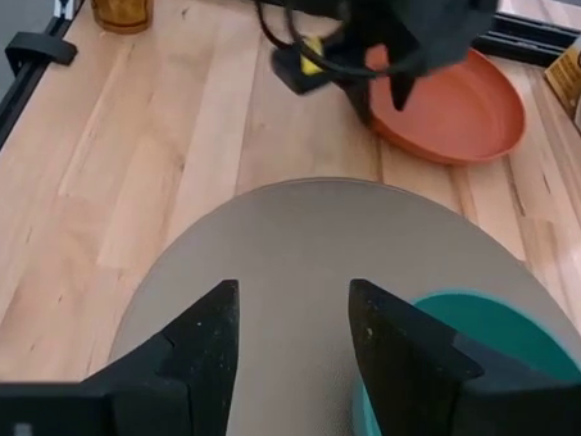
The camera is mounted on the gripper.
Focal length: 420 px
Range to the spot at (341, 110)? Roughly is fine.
The spot at (341, 110) sits 17 in from the camera.

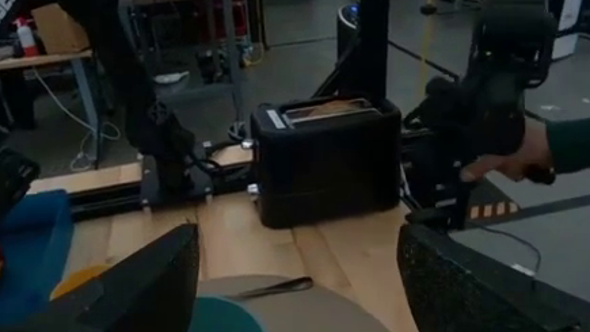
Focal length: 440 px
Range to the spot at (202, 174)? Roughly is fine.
The spot at (202, 174) sits 31 in from the camera.

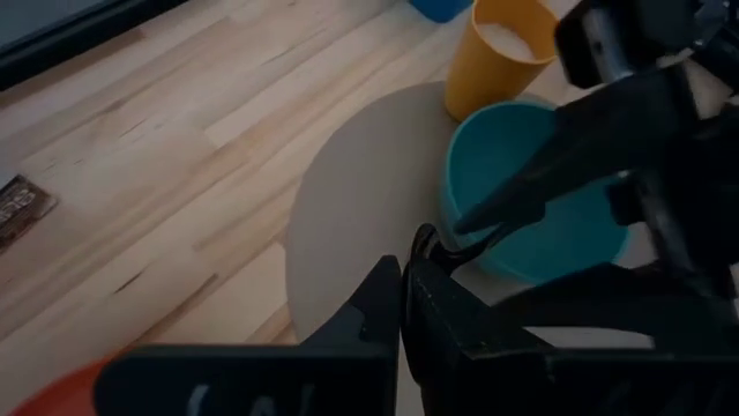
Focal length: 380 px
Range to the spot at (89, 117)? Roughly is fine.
The spot at (89, 117) sits 12 in from the camera.

